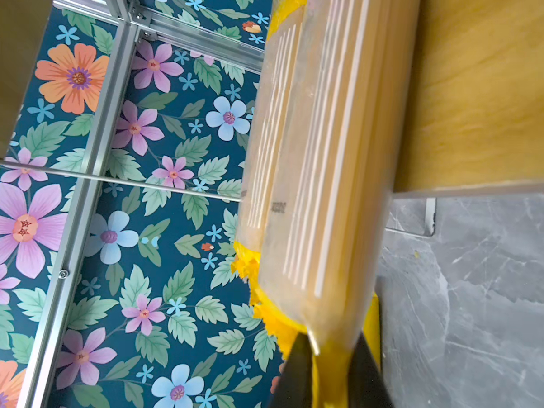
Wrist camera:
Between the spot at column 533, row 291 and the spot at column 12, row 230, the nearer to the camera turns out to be the spot at column 533, row 291.
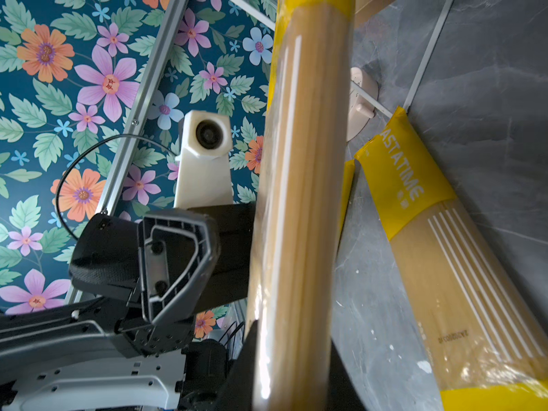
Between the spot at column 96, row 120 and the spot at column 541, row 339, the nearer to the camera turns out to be the spot at column 541, row 339.
